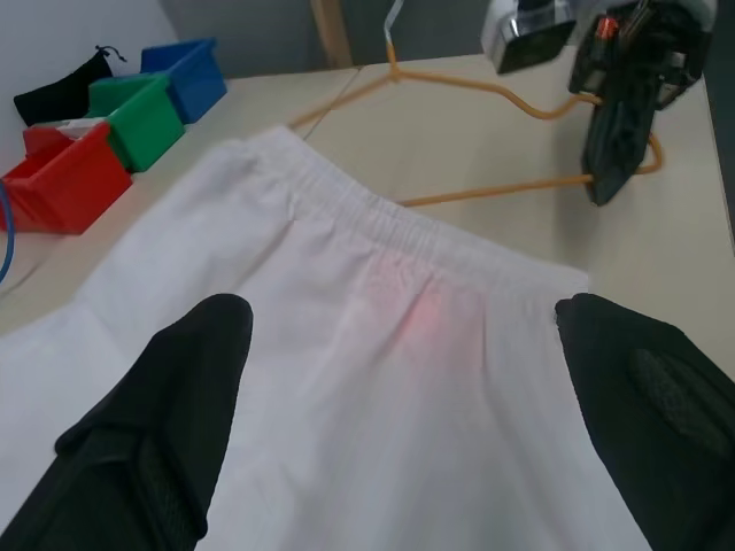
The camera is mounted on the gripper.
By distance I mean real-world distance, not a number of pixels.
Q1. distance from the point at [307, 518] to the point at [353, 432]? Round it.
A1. Measured in 3D, the distance from the point at [307, 518] to the point at [353, 432] is 5 cm.

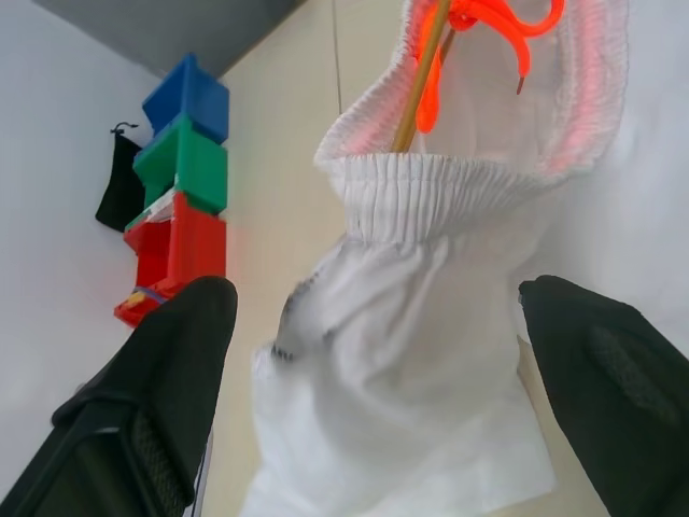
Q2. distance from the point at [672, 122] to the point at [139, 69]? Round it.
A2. Measured in 3D, the distance from the point at [672, 122] to the point at [139, 69] is 81 cm.

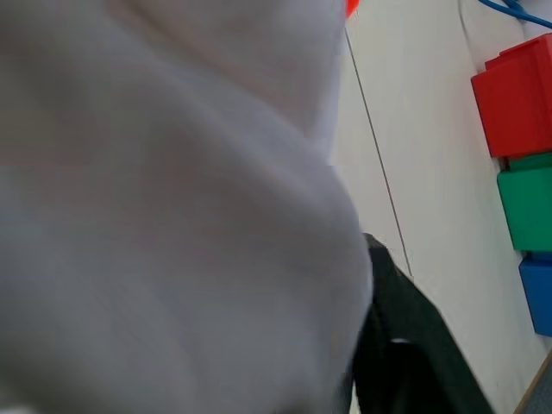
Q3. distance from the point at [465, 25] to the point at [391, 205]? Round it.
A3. Measured in 3D, the distance from the point at [465, 25] to the point at [391, 205] is 27 cm.

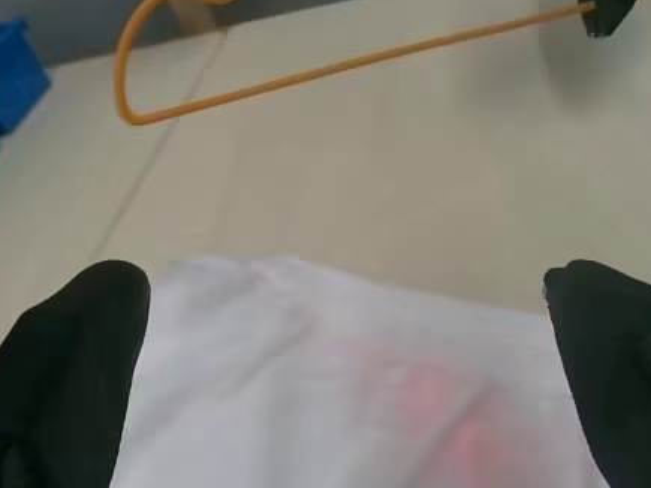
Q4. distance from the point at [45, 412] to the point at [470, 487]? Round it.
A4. Measured in 3D, the distance from the point at [45, 412] to the point at [470, 487] is 19 cm.

